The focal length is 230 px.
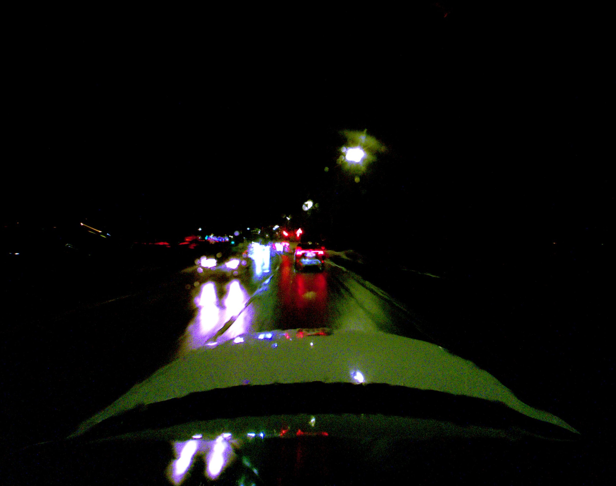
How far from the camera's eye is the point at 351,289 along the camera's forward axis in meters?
7.37

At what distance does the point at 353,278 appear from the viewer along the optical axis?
9455mm

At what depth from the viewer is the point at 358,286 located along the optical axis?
790 centimetres

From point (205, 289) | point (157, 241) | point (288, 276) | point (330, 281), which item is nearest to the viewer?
point (205, 289)

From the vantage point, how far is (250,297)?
6599 mm

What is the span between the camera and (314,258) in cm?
1251

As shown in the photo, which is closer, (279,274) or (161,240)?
(279,274)

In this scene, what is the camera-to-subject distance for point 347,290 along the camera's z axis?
7.27 meters

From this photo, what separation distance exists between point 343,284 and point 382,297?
2038mm

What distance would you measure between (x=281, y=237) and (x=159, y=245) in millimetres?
21769

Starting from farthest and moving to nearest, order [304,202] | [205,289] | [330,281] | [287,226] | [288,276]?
1. [287,226]
2. [304,202]
3. [288,276]
4. [330,281]
5. [205,289]

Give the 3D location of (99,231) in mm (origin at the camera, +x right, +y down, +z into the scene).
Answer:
(-14059, -687, 15213)

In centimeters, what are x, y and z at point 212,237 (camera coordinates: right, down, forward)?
(-1740, -65, 4005)

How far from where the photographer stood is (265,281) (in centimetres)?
909

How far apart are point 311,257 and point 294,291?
213 inches

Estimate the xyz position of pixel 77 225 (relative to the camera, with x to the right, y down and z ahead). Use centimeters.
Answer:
(-1284, -86, 1261)

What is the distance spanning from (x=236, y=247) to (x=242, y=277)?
7.01 ft

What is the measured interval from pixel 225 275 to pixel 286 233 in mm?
21362

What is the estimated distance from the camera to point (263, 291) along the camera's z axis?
291 inches

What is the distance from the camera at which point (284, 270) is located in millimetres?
12554

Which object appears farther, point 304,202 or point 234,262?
point 304,202

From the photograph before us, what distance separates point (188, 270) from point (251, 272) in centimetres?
315

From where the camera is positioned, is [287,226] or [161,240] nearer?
[161,240]
